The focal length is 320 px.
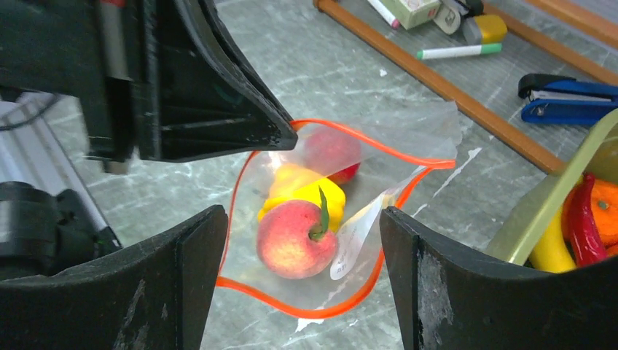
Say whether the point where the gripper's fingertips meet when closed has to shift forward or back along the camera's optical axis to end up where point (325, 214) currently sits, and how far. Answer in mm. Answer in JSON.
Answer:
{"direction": "forward", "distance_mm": 126}

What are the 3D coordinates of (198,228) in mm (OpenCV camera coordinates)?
(-42, 20, 114)

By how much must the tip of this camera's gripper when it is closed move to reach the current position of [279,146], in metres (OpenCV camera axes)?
(-0.016, -0.035, 0.042)

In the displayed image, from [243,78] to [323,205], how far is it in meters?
0.147

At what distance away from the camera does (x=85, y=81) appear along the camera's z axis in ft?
0.384

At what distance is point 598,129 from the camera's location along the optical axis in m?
0.237

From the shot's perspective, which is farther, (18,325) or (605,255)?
(605,255)

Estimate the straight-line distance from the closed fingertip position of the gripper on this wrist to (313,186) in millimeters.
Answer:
180

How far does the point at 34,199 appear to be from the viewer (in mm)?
297

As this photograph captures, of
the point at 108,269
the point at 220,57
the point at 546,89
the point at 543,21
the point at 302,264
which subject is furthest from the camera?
the point at 543,21

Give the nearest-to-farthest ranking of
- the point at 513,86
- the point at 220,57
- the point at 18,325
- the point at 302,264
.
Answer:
1. the point at 18,325
2. the point at 220,57
3. the point at 302,264
4. the point at 513,86

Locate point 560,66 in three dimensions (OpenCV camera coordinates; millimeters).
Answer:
(360, -157, 458)

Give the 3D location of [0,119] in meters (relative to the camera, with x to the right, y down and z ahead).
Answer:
(-0.489, -0.083, 0.487)

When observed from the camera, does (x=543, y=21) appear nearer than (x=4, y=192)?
No

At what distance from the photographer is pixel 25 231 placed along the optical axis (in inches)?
10.89

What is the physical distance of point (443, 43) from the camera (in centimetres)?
49.0

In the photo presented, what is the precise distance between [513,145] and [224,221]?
0.401m

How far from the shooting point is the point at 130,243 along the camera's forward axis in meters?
0.397

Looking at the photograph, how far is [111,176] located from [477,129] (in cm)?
51.2

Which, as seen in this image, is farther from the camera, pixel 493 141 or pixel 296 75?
pixel 296 75

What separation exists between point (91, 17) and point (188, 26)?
3.1 centimetres

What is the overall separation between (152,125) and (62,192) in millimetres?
387

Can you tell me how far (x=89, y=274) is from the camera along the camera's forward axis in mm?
71

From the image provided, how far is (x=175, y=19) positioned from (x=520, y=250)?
0.761ft

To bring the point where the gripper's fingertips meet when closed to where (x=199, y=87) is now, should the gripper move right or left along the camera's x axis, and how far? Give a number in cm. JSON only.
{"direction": "left", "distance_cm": 4.9}

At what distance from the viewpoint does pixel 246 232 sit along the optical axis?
1.288 feet

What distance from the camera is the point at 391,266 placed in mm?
127
